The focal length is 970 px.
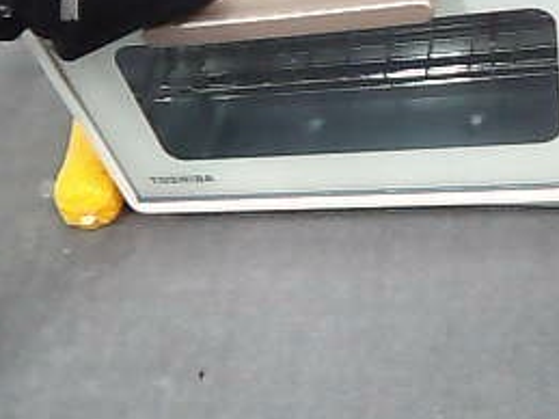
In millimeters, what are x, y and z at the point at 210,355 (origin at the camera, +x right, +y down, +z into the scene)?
(-40, 84, 553)

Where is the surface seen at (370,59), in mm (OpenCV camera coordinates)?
(44, -72, 478)

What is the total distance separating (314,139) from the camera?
53.1cm

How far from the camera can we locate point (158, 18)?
444mm

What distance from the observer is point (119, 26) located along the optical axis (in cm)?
44.0

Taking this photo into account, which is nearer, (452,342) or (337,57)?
(337,57)

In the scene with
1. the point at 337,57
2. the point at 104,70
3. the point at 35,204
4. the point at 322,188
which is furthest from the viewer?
the point at 35,204

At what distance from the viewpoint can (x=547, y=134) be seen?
1.623 feet

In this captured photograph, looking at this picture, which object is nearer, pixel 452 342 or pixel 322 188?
pixel 452 342

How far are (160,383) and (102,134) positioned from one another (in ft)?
0.478

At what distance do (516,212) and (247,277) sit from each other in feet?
0.531

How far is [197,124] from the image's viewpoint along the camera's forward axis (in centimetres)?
53.8

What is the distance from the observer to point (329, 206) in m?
0.565

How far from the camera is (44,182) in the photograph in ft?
2.230

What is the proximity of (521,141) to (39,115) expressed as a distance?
376 mm

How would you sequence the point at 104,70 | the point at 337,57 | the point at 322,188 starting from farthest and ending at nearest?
the point at 322,188, the point at 104,70, the point at 337,57

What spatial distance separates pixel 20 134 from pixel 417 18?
38.8 cm

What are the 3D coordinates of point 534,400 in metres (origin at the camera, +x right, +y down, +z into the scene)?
(0.129, 0.097, 0.487)

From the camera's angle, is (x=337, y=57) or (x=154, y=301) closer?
(x=337, y=57)

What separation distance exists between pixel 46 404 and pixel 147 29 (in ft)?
0.780

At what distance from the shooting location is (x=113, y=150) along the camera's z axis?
1.862 ft

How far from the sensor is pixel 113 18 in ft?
1.428

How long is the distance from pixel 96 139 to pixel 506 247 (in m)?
0.241
